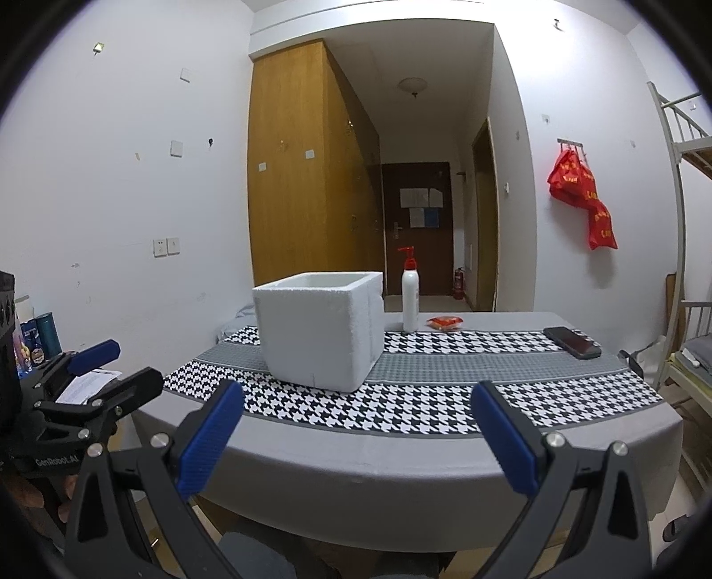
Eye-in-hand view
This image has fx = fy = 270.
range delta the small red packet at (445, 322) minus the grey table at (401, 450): 36.0 centimeters
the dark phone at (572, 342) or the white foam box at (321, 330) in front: the white foam box
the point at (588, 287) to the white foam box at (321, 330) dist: 173.0 centimeters
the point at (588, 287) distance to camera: 124.4 centimeters
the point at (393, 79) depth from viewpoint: 200.5 centimeters
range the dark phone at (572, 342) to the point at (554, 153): 136.0 centimeters
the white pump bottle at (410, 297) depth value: 62.4 centimeters
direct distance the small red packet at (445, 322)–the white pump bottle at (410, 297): 10.9 centimeters
